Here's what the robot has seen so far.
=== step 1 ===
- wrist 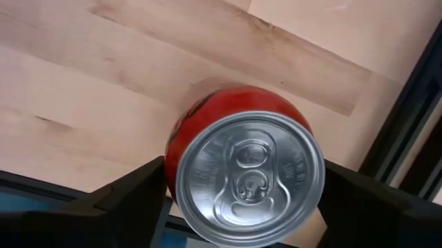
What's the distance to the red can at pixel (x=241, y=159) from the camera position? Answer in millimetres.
66 mm.
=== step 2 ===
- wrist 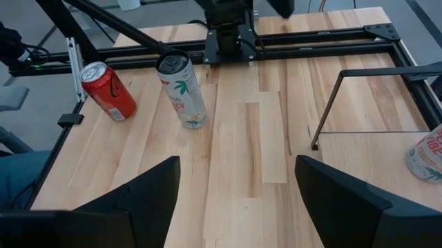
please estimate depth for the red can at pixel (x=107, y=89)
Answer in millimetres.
435 mm.
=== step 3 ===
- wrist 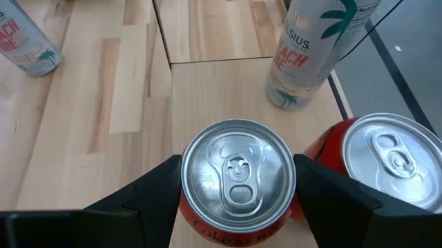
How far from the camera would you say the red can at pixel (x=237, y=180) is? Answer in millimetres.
100 mm.
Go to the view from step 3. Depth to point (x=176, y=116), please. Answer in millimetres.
258 mm.
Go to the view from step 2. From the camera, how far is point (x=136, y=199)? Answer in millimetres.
63 mm.
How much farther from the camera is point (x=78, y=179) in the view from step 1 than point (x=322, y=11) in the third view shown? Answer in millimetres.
44 mm.
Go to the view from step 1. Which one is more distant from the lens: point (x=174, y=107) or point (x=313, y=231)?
Point (x=313, y=231).
